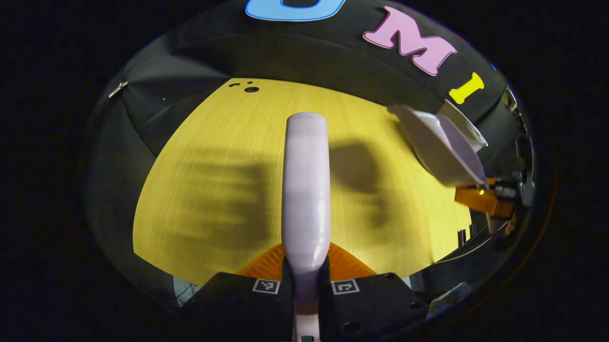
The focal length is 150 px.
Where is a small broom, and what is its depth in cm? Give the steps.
Location: (306, 190)
Edges: (281, 227), (330, 227)
Apparent size = 330 - 281 = 49 px
True size ≈ 3.6 cm
Depth = focal length × true size / apparent size = 150 × 3.6 / 49 = 11.0 cm
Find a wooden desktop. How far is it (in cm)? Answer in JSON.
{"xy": [214, 190], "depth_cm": 23.4}
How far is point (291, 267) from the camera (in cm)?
9.4
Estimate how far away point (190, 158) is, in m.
0.26
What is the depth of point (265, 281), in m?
0.07
